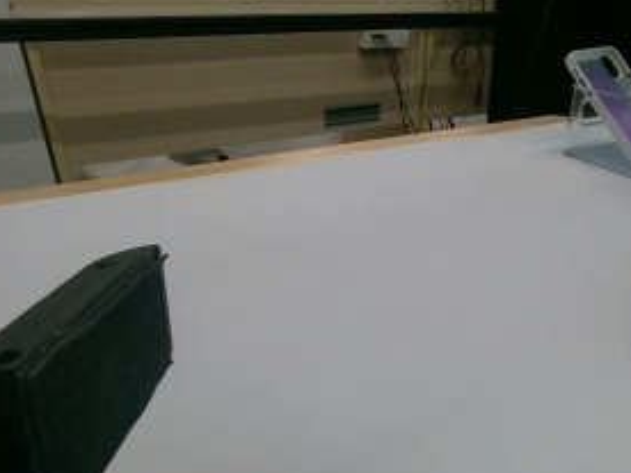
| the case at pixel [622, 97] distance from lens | 45 cm. |
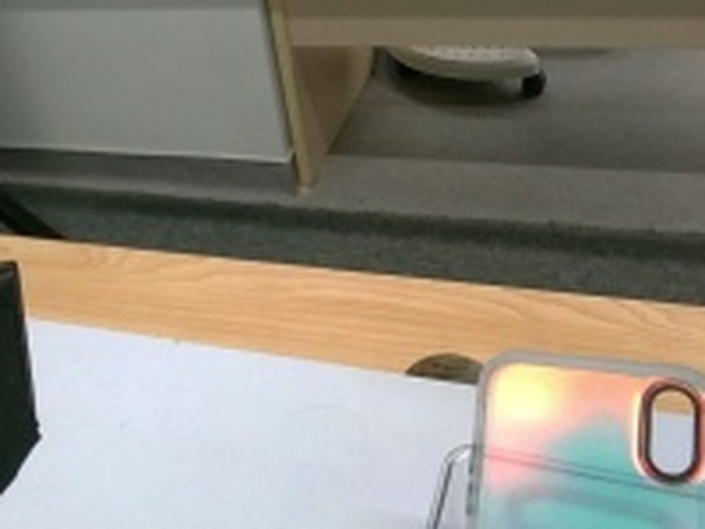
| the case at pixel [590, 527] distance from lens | 25 cm. |
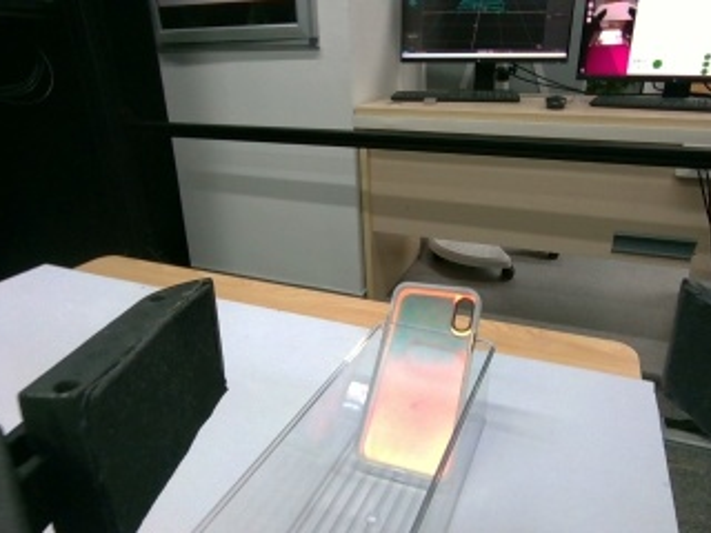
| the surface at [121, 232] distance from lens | 169 cm. |
